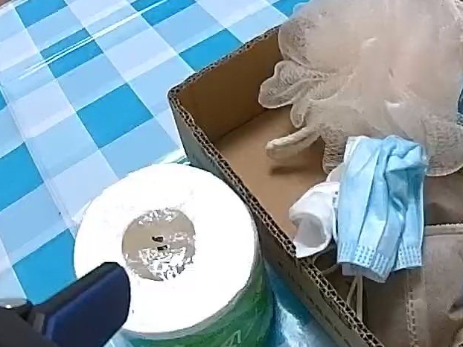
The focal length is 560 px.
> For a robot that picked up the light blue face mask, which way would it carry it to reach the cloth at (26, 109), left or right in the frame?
left
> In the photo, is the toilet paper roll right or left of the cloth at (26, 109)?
right
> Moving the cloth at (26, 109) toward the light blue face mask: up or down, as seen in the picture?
down
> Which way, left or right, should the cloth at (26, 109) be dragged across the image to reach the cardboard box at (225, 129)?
right
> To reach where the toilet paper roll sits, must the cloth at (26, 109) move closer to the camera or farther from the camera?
closer
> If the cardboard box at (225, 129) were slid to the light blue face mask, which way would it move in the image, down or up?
down
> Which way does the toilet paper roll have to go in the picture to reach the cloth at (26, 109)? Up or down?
up
